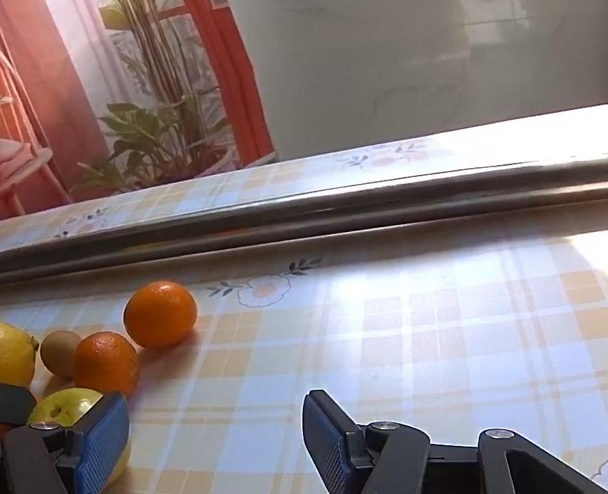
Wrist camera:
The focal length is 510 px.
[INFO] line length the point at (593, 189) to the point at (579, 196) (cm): 1.0
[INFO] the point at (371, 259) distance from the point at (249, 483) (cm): 15.2
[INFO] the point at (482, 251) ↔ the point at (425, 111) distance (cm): 118.4
